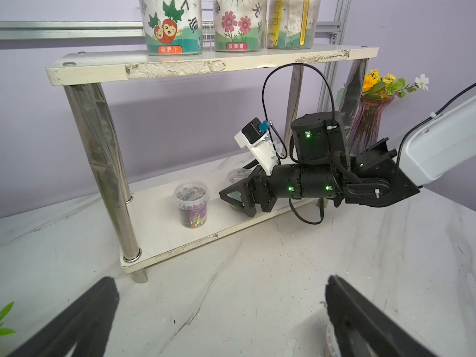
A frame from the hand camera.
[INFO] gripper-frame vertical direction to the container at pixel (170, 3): up
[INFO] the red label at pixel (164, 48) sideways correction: left: 3.1 in
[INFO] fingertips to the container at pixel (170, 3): 11.6 in
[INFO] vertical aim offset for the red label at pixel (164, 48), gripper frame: up: 3.6 in
